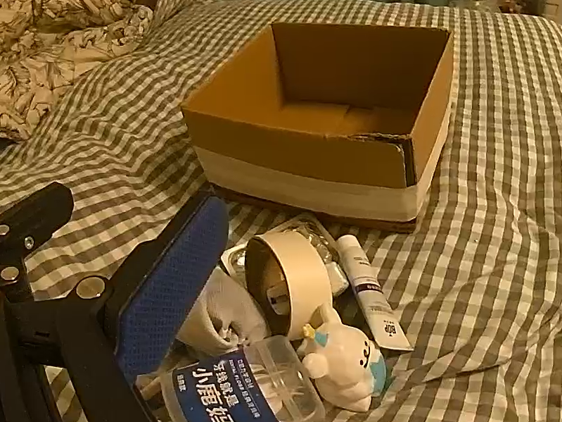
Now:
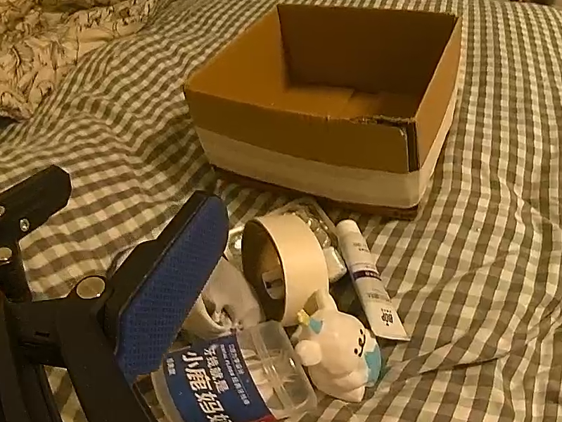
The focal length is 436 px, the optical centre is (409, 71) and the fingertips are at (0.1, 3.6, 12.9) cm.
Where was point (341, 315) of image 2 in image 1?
[345, 328]
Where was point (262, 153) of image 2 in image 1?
[260, 171]
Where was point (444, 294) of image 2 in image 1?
[445, 304]
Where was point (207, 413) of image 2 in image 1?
out of view
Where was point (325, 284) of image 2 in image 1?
[328, 298]
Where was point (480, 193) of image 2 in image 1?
[476, 205]
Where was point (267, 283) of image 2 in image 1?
[272, 299]
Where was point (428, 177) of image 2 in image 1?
[425, 190]
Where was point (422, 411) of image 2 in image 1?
[428, 418]
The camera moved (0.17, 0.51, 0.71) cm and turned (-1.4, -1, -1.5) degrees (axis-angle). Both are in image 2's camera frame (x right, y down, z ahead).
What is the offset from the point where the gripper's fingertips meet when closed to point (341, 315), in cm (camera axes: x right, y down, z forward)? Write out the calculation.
Match in image 1: (345, 328)
Lens distortion: too large to triangulate
Estimated depth ≈ 22.7 cm
Right of the camera ≈ -4.0 cm
Down from the camera ≈ 14.5 cm
Offset = (right, down, depth) − fingertips = (-4.0, 14.5, 22.7) − (0.1, 3.6, 12.9) = (-4.1, 10.9, 9.8) cm
Would the fingertips close on that exact spot? no
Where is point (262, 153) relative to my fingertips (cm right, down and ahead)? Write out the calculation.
Match in image 1: (260, 171)
Lens distortion: small
With the camera's turn undone = (260, 171) rotated by (1.4, 1, 1.5) degrees = (267, 156)
Parallax in x = 267 − 262 = 5 px, too small to triangulate
Estimated depth ≈ 35.1 cm
Right of the camera ≈ -12.5 cm
Down from the camera ≈ 6.9 cm
Offset = (right, down, depth) − fingertips = (-12.5, 6.9, 35.1) − (0.1, 3.6, 12.9) = (-12.6, 3.3, 22.2) cm
Would the fingertips close on that exact spot? no
